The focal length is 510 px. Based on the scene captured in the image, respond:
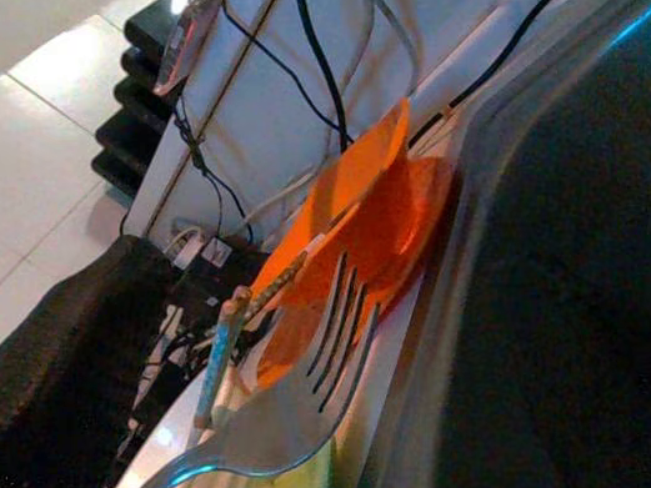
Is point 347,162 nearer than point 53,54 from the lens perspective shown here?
Yes

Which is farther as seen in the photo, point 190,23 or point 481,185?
point 190,23

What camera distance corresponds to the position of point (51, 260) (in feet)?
2.629

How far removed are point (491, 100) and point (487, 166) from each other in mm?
79

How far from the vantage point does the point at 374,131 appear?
40.4 cm

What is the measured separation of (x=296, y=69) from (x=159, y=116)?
0.298 meters

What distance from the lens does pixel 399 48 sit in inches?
17.33

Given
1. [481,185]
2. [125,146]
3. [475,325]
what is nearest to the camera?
[475,325]

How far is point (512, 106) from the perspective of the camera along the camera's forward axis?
352 millimetres

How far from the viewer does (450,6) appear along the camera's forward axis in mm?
404

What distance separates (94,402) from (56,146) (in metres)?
0.948

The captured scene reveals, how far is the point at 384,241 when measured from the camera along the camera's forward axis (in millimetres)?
338

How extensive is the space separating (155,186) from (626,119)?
596 mm

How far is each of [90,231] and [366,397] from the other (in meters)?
0.722

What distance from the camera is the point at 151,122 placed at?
70.4 cm

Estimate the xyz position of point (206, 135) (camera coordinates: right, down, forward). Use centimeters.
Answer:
(-14.6, -13.3, 60.3)

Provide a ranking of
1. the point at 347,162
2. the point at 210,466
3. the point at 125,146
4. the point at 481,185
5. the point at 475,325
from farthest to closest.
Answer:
1. the point at 125,146
2. the point at 347,162
3. the point at 481,185
4. the point at 475,325
5. the point at 210,466

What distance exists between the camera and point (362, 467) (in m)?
0.235

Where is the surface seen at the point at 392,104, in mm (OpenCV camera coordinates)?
(65, -136, 488)

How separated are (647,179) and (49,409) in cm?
35.2

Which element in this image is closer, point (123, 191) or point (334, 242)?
point (334, 242)

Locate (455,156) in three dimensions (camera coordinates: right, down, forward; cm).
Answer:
(9.7, -6.6, 38.1)

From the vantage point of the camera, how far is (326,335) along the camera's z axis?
0.142 metres
